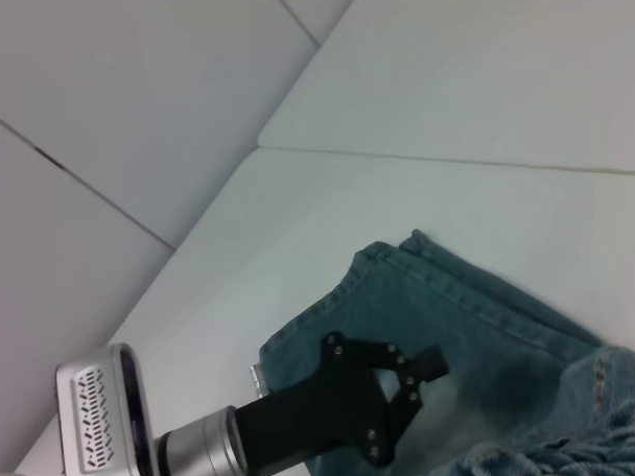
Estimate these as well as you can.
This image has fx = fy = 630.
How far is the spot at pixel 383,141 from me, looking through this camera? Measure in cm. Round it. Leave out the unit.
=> 72
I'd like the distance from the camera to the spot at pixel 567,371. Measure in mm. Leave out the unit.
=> 396
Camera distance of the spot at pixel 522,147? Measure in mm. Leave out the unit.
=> 569
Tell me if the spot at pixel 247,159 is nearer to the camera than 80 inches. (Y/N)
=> Y
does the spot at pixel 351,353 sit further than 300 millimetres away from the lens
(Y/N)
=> Y
